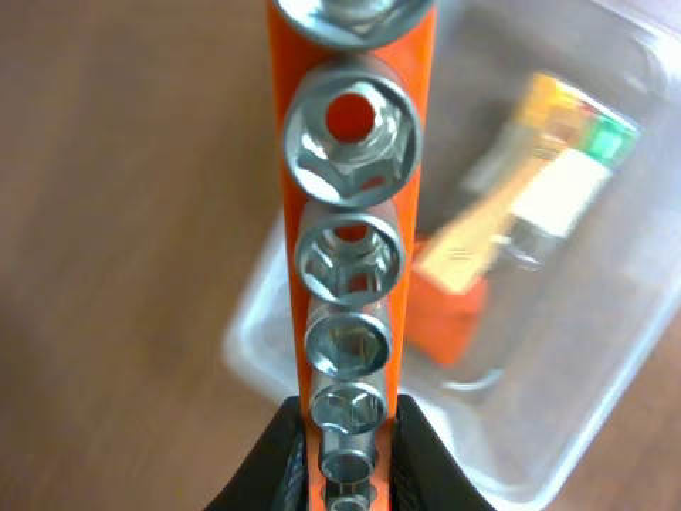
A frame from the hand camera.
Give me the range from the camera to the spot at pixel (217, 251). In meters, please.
0.342 meters.

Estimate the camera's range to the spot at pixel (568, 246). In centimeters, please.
31.6 centimeters.

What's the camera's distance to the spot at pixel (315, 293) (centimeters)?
6.4 centimeters.

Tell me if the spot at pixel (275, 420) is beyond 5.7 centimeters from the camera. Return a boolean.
True

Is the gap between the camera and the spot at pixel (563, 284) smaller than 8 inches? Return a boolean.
False

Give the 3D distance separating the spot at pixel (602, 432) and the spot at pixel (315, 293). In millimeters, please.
344 millimeters.

